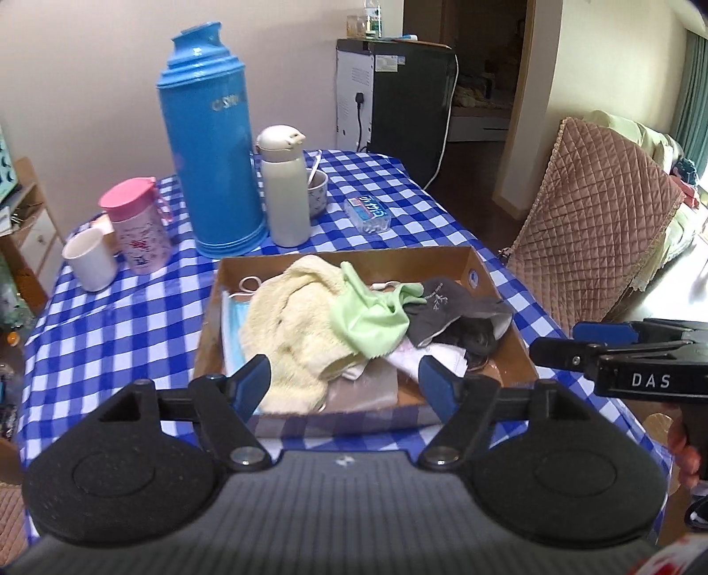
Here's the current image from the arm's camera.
Question: Please compare the light green cloth located at 371,319 and the cardboard box located at 479,283 and say which is nearer to the camera.
Answer: light green cloth

Question: The cardboard box located at 479,283 and the blue-checked table located at 115,327: distance (centimetres)? Digits only.
Answer: 51.5

Question: How much farther into the scene does the white bottle located at 285,189 lie than the blue face mask located at 230,327 (centimetres)? Digits only.
Answer: 8.2

Question: The pale yellow towel located at 288,327 to the light green cloth located at 371,319, how far (centimetres)? Digits only.
Answer: 8.5

Question: Distance of the blue-checked table located at 115,327 from the lens (centimetres)? Digits only.
Answer: 39.3

Question: Does the pale yellow towel located at 288,327 fall at a range of less than 21 centimeters from the camera?
Answer: Nope.

Question: Where along the depth axis is the blue thermos located at 207,146, counting from the camera (centimetres)? Digits only.
Answer: 38.9

